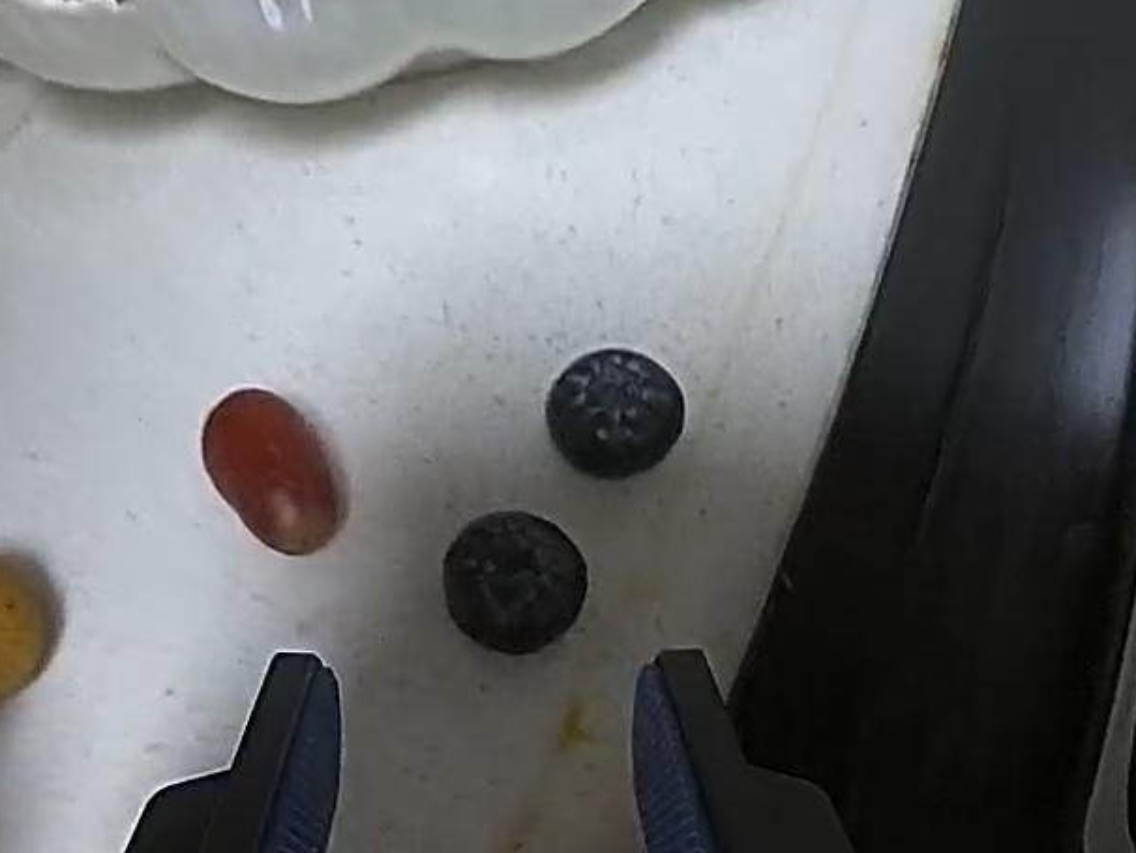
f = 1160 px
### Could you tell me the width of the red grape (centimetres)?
Edge to edge, the red grape spans 2.0 centimetres.

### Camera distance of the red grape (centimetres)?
The camera is separated from the red grape by 18.4 centimetres.

